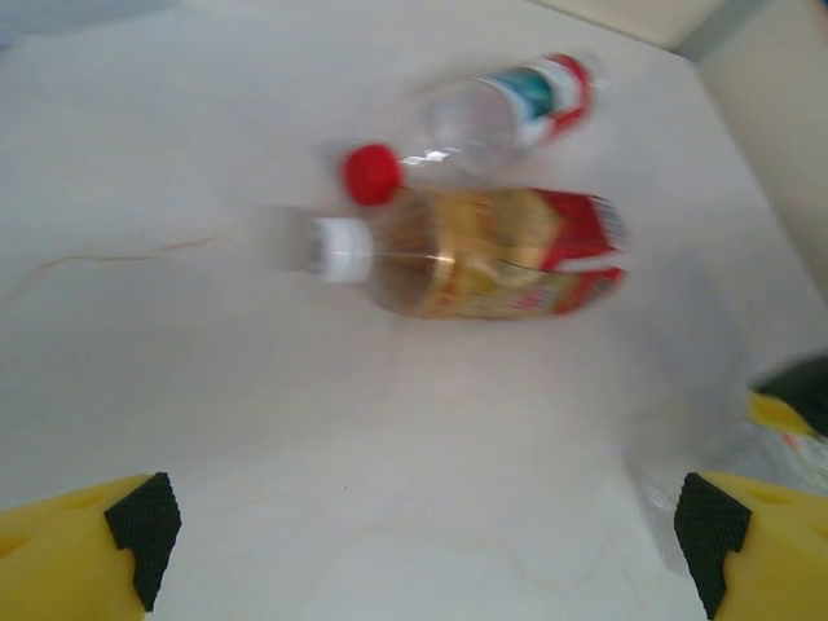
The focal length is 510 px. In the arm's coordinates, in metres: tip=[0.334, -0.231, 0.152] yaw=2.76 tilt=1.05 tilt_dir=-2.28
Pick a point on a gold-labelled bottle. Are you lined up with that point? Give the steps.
Gold-labelled bottle: at (479, 252)
Where the gripper would land if it went straight down: (253, 549)
Error right in the image ≈ 0.073 m
Error up in the image ≈ 0.127 m
Image right, in the arm's axes = (cos(yaw), sin(yaw)) = (cos(2.76), sin(2.76)) = (-0.928, 0.372)
Image up, in the arm's axes = (-sin(yaw), cos(yaw)) = (-0.372, -0.928)
Move = error right × image right + error up × image up = 0.073 × (-0.928, 0.372) + 0.127 × (-0.372, -0.928) = (-0.115, -0.091) m
Goal = tip + move = (0.334, -0.231) + (-0.115, -0.091) = (0.219, -0.322) m
Distance to move = √((-0.115)² + (-0.091)²) = 0.147 m
Lined up (within 0.02 m)? 0.147 ≥ 0.02, so no
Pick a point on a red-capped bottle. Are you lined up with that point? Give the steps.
Red-capped bottle: at (505, 110)
Where the gripper would land if it went straight down: (253, 549)
Error right in the image ≈ 0.095 m
Error up in the image ≈ 0.233 m
Image right, in the arm's axes = (cos(yaw), sin(yaw)) = (cos(2.76), sin(2.76)) = (-0.928, 0.372)
Image up, in the arm's axes = (-sin(yaw), cos(yaw)) = (-0.372, -0.928)
Move = error right × image right + error up × image up = 0.095 × (-0.928, 0.372) + 0.233 × (-0.372, -0.928) = (-0.175, -0.181) m
Goal = tip + move = (0.334, -0.231) + (-0.175, -0.181) = (0.159, -0.412) m
Distance to move = √((-0.175)² + (-0.181)²) = 0.252 m
Lined up (within 0.02 m)? 0.252 ≥ 0.02, so no
